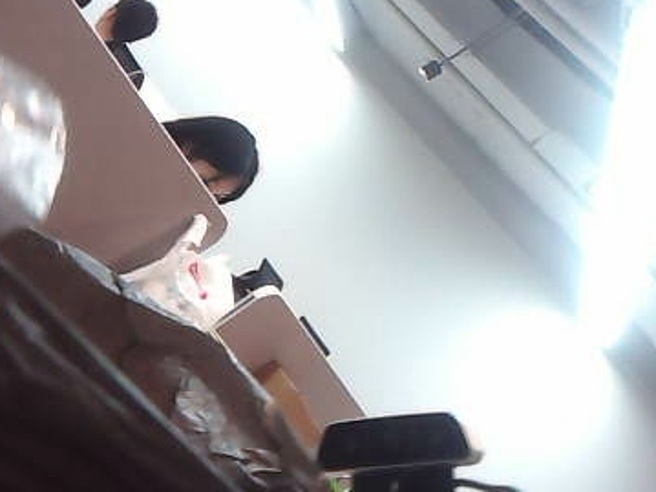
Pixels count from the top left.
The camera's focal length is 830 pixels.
- depth check: the spot at pixel (550, 478) beyond the spot at pixel (276, 315)?
- yep
- Work out how far the spot at pixel (406, 242) is from the camera's viewpoint.
- 5.64 m
- In this image, which is closer: the spot at pixel (271, 108) or the spot at pixel (543, 310)?
- the spot at pixel (543, 310)
- What's the straight distance from the spot at pixel (276, 315) over to the spot at pixel (550, 478)?
- 3.96 m
- Can you measure the spot at pixel (565, 169) to the spot at pixel (406, 242)?
- 1.33 m
- How far back from the lens is the spot at pixel (565, 169)?
- 4.71 m
- How far off is the spot at pixel (653, 341) from whoever took this picture?
- 5.05 m
